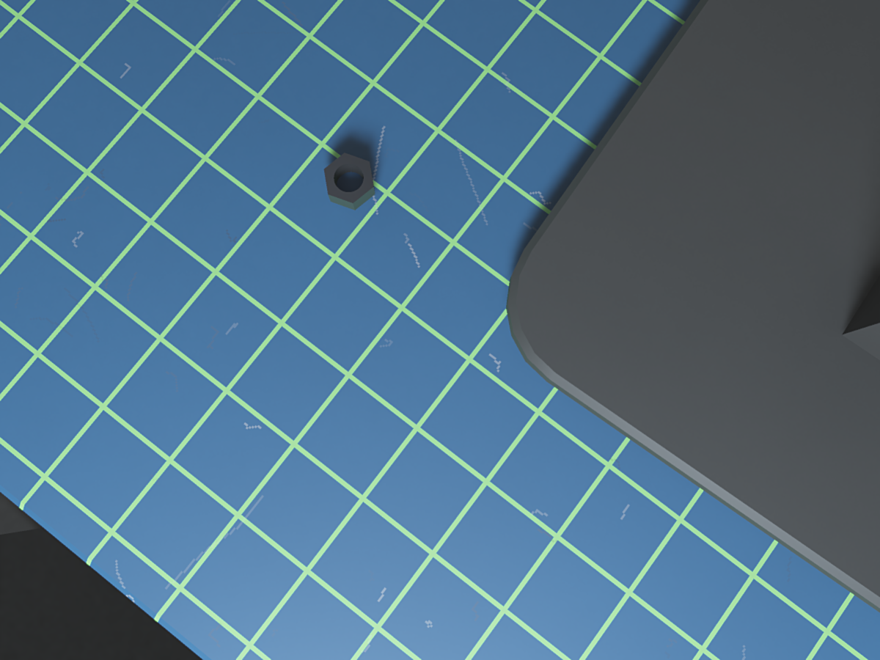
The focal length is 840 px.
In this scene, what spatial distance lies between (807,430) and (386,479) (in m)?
0.112

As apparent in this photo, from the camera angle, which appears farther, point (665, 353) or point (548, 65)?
point (548, 65)

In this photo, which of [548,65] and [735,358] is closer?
[735,358]

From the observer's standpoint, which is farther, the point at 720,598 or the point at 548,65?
the point at 548,65

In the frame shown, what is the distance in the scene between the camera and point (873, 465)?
0.719 ft

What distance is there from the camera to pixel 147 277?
0.235 metres

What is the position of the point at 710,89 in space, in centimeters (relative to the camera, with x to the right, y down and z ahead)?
(7.6, -6.7, 23.5)

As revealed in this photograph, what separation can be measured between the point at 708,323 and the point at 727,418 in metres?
0.025

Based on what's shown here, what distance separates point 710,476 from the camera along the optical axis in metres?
0.218

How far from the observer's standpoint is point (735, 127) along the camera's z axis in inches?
9.19

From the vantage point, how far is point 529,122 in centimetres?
24.3

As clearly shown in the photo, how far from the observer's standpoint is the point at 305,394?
230 millimetres

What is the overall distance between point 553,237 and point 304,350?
7.5 cm

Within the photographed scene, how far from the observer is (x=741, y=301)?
0.226m

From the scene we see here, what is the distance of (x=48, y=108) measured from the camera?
9.53 inches

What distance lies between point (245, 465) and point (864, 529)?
0.162 m

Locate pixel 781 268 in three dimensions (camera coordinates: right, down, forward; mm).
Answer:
(92, -17, 227)
